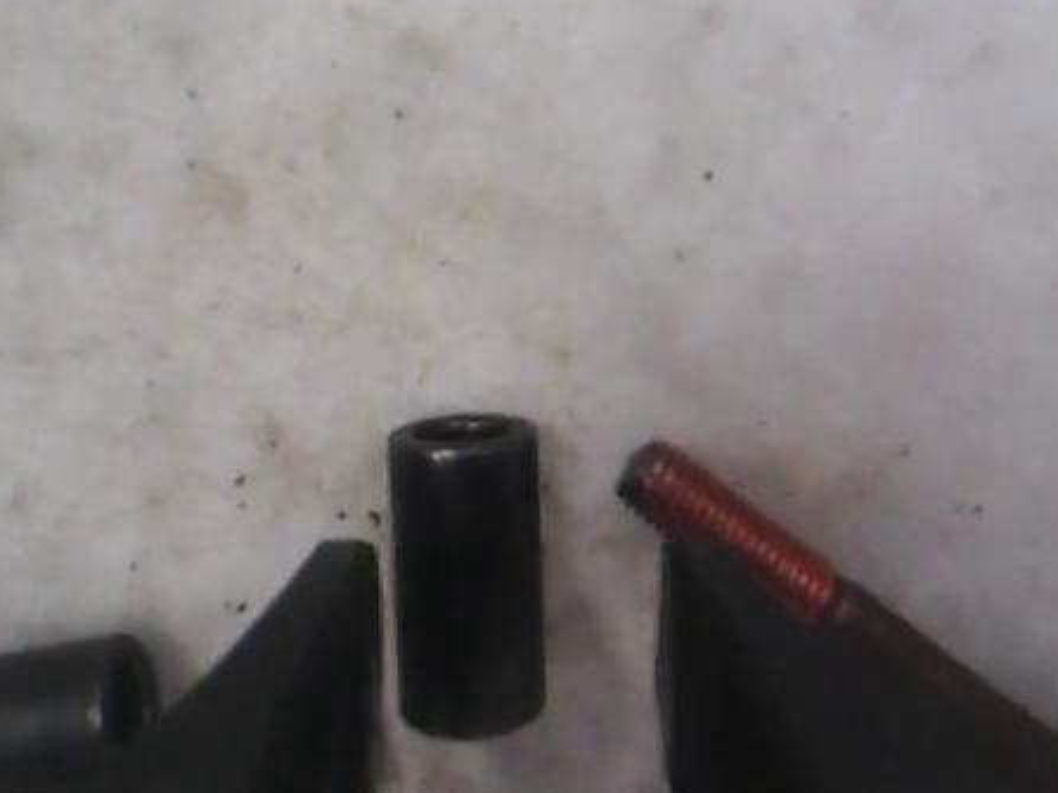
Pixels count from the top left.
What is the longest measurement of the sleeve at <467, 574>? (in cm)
3.7 centimetres

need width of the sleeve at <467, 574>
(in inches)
0.7 inches

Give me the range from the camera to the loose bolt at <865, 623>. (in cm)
13.9 centimetres

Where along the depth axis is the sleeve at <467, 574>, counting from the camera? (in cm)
13.2 centimetres

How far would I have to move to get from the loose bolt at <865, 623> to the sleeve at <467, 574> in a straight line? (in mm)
48 millimetres

